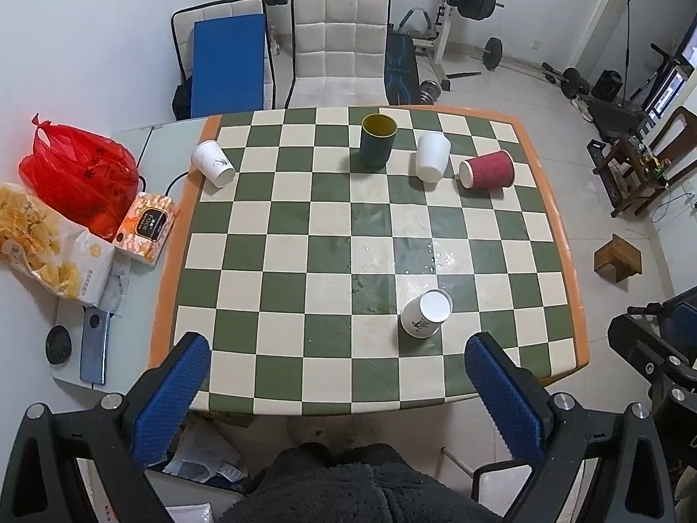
If the red ribbed cup located at (488, 169) were picked up and set down at the upright dark green cup located at (376, 141), which way would it have moved across the image: left or right?
A: left
B: right
Answer: A
hey, in this photo is the red ribbed cup located at (488, 169) on the left or right side of the orange box located at (146, 228)?
A: right
B: left
Answer: A
With the upright dark green cup located at (376, 141) as the goal, is the required motion of the phone to the left or to the right in the image?
A: right
B: left
Answer: A
To end up at the upright dark green cup located at (376, 141), should the red bag located at (77, 174) be nudged left or right?
A: left
B: right
Answer: B
Could you check if the white paper cup located at (425, 314) is to the left or right of the phone in this image?
A: left
B: right
Answer: B
